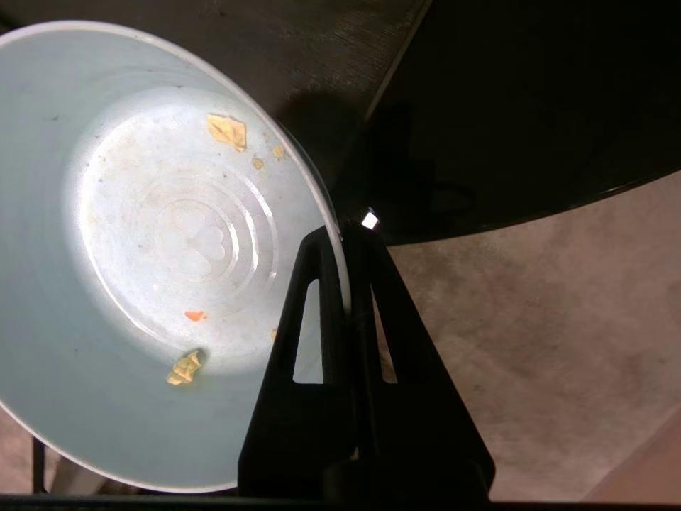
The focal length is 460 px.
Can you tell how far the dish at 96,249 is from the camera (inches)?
7 in.
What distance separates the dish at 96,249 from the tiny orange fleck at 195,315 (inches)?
Best guess: 2 in.
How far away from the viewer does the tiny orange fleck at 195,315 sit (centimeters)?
Approximately 18 cm.
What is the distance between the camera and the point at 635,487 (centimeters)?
Roughly 79 cm from the viewpoint.
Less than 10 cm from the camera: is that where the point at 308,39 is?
no
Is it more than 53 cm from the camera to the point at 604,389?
yes
